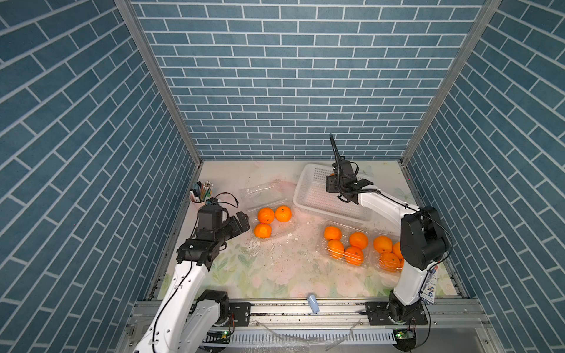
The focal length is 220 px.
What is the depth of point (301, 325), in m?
0.743
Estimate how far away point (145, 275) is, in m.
0.832
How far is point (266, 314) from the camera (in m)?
0.768
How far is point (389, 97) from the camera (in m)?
0.987
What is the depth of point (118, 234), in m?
0.695
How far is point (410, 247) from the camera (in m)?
0.517
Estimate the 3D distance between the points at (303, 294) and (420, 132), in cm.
95.5
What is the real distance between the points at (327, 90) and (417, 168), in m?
0.645
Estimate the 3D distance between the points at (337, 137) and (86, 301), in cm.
111.8
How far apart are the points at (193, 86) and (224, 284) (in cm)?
81.7
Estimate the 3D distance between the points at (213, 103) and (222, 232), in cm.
64.1
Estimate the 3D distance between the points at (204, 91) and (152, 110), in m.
0.219
